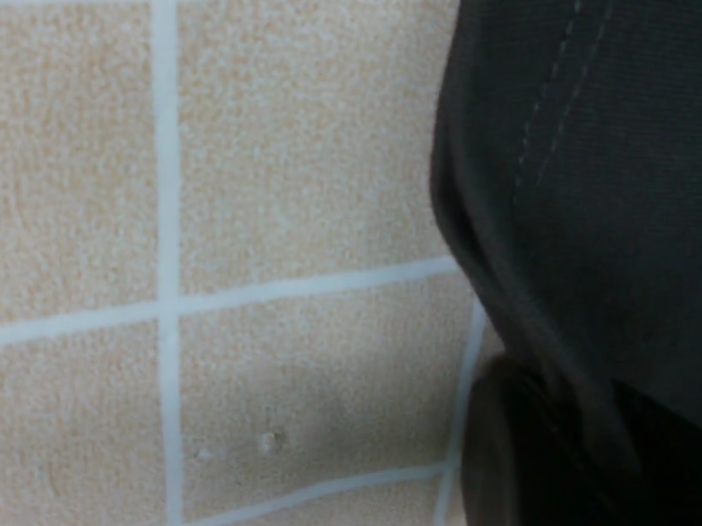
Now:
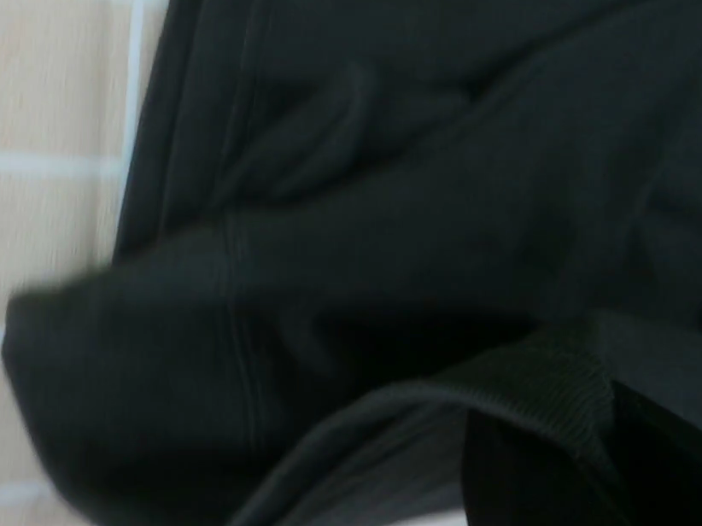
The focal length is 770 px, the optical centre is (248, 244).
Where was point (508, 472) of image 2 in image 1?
on the gripper
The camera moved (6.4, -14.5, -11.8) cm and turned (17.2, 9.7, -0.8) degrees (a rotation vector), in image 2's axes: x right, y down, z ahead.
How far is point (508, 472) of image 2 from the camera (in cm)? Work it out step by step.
Match in image 1: it moves with the camera, so can't triangulate
Estimated depth ≈ 8.6 cm
